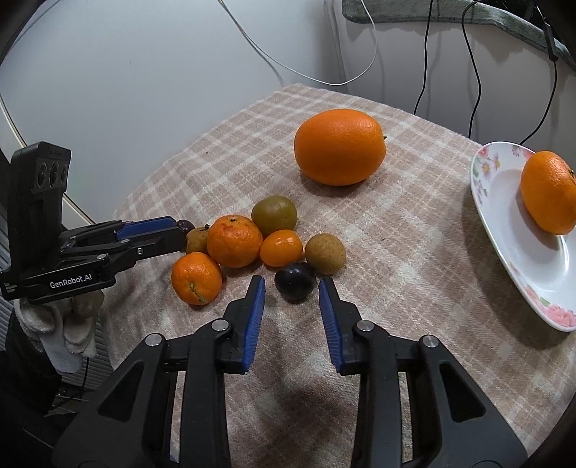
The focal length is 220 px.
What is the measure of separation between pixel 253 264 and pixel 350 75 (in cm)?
51.1

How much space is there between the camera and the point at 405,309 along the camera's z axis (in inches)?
4.44

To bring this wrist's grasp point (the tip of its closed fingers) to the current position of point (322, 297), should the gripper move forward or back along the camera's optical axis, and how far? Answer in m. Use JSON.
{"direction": "back", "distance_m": 0.021}

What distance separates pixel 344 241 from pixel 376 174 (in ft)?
0.244

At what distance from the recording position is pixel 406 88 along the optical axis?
34.5 centimetres

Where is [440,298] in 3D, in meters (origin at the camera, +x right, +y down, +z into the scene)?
(0.094, 0.044, 0.110)

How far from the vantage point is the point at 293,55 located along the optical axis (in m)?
0.346

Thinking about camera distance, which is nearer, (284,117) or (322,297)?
(322,297)

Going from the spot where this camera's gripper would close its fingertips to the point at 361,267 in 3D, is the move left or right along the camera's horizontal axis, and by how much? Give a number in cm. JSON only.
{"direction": "right", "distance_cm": 4.6}

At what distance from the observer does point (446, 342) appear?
0.304 feet

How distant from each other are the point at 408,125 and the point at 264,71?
0.278m

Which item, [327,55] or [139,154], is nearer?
[139,154]

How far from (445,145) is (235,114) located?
321 millimetres

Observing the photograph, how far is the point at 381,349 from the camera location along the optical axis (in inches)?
2.46

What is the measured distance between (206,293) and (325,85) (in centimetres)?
50.1

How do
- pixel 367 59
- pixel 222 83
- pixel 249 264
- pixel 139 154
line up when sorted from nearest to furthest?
pixel 249 264 → pixel 139 154 → pixel 222 83 → pixel 367 59

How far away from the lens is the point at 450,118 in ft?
1.022

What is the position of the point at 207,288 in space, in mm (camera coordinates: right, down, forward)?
(-54, 40, 134)

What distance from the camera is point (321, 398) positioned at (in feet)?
0.307

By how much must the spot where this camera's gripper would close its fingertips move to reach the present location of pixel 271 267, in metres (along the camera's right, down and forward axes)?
(-0.014, -0.009, 0.022)

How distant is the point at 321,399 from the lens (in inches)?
3.68

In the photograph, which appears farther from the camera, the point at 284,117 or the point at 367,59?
the point at 367,59

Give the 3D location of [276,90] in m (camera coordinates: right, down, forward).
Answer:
(-0.024, -0.255, 0.357)

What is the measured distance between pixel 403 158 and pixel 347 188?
68 millimetres

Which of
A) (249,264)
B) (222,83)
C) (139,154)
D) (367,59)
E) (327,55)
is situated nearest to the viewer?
(249,264)

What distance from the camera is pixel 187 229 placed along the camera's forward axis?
6.88 inches

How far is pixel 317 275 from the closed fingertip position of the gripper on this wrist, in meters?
0.021
